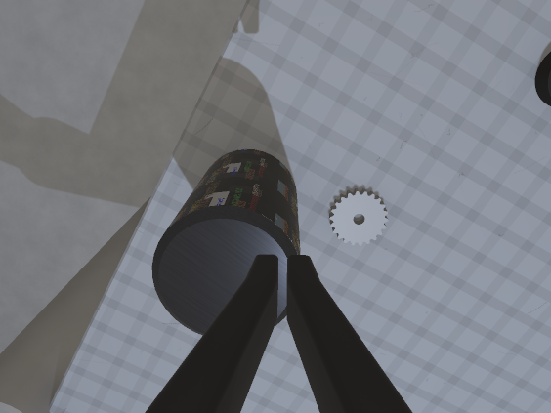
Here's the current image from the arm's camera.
Q1. Not the pixel distance, the real one: how far is the gear near (x=354, y=207) from the can near (x=227, y=236)? In cm, please. A rough figure will do.
A1. 14 centimeters

Q2. Work out how far point (x=248, y=403) is from point (x=190, y=221). In cm, please. A rough figure will do.
A2. 24 centimeters

Q3. Of the two, the can near (x=227, y=236) and point (x=285, y=94), which one is farther back?
A3. point (x=285, y=94)

Q4. Find the distance between the gear near (x=354, y=207) and the camera. In cm, please. A rough figure will do.
A4. 30 centimeters

